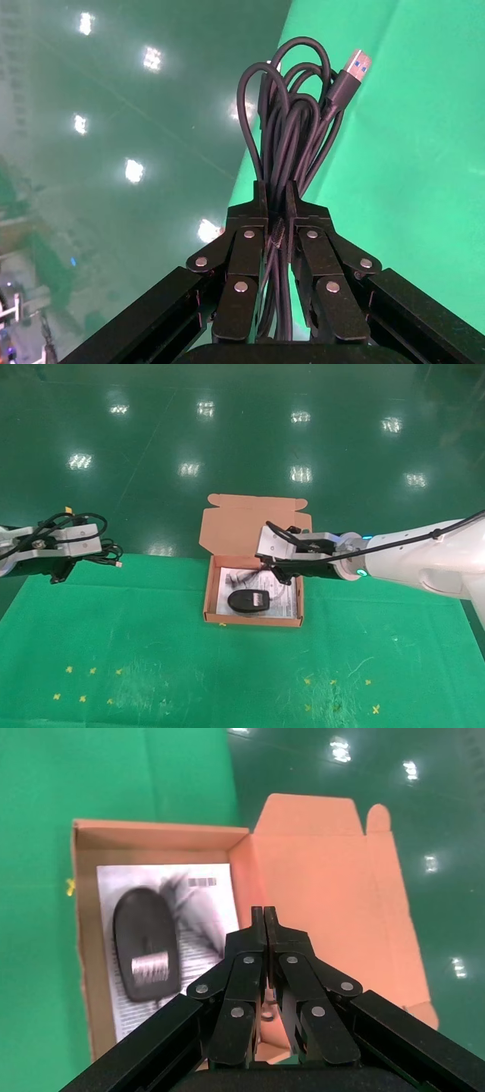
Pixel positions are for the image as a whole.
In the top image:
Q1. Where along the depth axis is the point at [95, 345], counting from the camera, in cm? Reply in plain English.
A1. The range from the camera to the point at [95, 345] is 8 cm.

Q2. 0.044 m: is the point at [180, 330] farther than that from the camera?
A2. yep

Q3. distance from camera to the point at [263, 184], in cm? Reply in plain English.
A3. Seen from the camera, the point at [263, 184] lies at a depth of 16 cm.

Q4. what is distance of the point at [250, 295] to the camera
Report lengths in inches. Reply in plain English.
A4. The camera is separated from the point at [250, 295] by 4 in.

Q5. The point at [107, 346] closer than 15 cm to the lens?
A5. yep

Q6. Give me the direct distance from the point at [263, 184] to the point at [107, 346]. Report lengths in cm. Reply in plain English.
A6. Straight-line distance, the point at [263, 184] to the point at [107, 346]: 10 cm.

